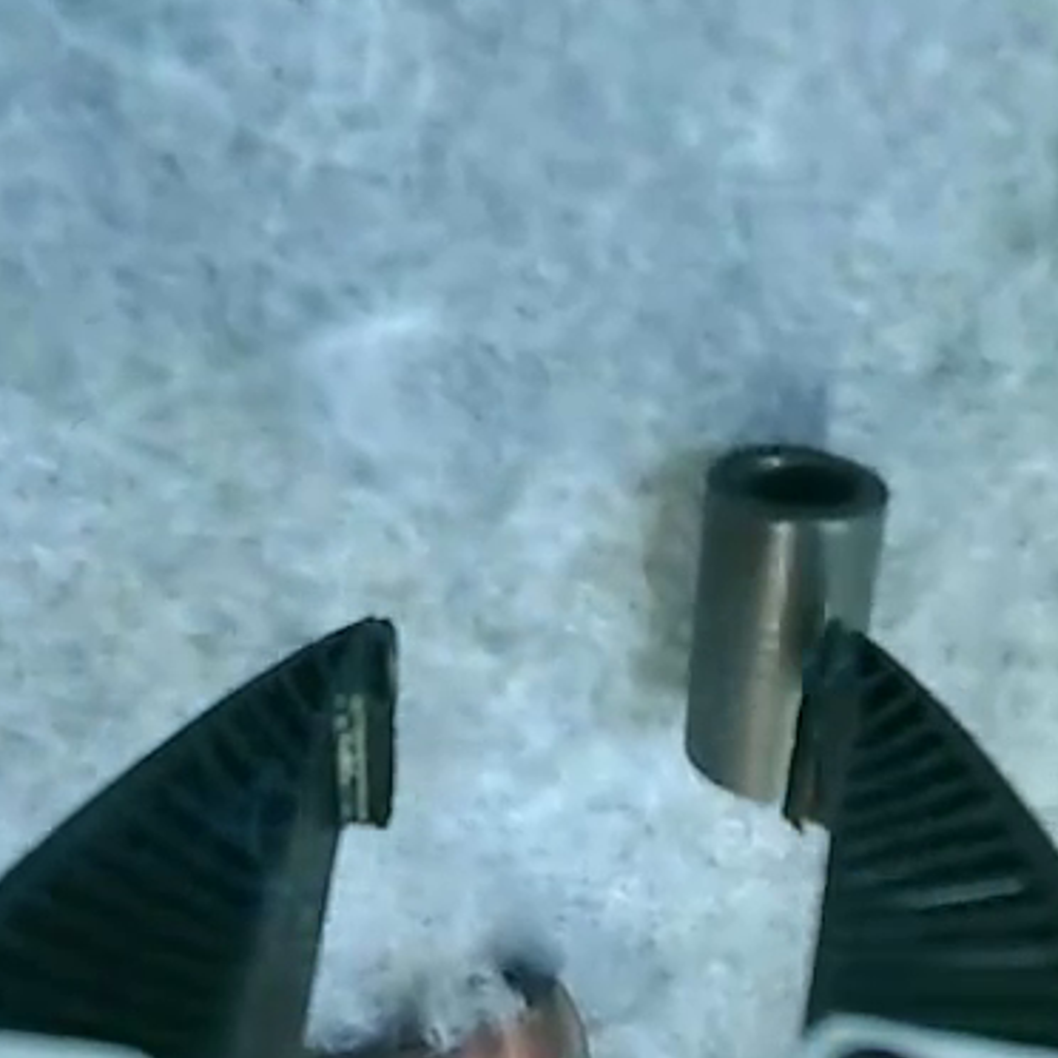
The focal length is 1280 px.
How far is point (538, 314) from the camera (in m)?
0.126
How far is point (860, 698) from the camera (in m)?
0.114
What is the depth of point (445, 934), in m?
0.156
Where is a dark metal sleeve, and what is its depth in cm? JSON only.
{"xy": [792, 513], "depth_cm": 12.3}
